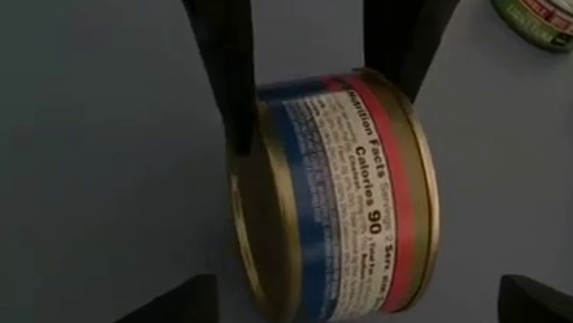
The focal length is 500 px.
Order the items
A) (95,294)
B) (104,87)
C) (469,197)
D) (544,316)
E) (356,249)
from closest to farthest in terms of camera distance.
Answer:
(544,316)
(356,249)
(95,294)
(104,87)
(469,197)

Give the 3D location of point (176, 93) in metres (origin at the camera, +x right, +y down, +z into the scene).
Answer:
(-0.050, -0.031, 0.241)

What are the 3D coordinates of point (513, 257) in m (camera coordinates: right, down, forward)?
(0.114, 0.048, 0.248)

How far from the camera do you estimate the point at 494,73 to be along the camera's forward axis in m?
0.342

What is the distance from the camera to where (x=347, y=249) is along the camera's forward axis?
13.0 centimetres

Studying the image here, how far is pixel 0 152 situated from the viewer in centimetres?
19.5

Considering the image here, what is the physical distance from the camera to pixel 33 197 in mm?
189

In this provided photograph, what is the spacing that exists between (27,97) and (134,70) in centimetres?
4.8

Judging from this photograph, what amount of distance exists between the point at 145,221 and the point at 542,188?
0.728 feet

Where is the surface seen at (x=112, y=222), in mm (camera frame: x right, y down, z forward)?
(-65, 23, 192)

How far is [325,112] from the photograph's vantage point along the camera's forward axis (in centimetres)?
13.9

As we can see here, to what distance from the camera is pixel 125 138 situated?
0.217m

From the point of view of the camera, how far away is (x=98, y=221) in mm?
191

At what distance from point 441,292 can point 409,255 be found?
9.8 cm

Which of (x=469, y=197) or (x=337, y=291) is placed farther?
(x=469, y=197)

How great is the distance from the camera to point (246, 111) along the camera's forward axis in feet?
0.453

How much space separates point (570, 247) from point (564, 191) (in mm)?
41

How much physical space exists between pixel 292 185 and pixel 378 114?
0.032 metres

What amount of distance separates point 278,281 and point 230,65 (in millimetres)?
59

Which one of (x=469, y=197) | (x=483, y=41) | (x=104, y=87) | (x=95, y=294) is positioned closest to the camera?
(x=95, y=294)

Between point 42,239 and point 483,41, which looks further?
point 483,41

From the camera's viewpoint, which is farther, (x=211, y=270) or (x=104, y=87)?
(x=104, y=87)

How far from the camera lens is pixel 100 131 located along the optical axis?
21.5 centimetres
